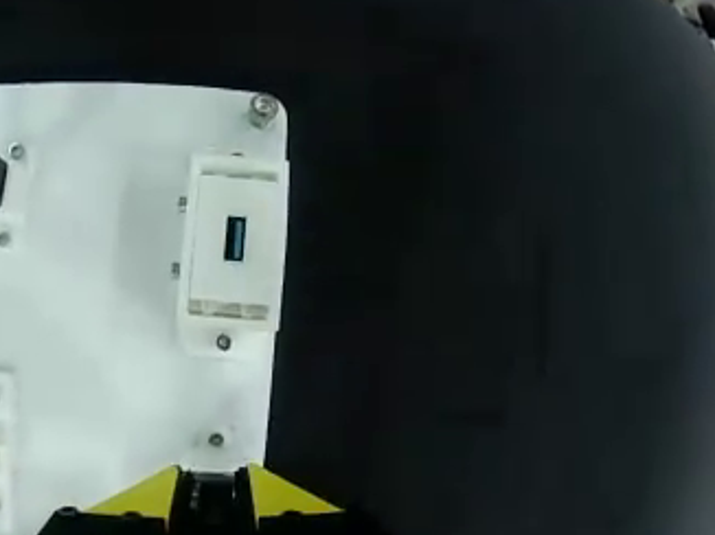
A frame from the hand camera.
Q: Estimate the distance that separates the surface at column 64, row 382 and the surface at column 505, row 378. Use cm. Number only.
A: 16.3
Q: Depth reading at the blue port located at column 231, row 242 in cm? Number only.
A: 12.4
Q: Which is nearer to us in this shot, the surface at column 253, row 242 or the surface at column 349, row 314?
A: surface at column 253, row 242
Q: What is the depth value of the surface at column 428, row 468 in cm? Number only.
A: 16.5
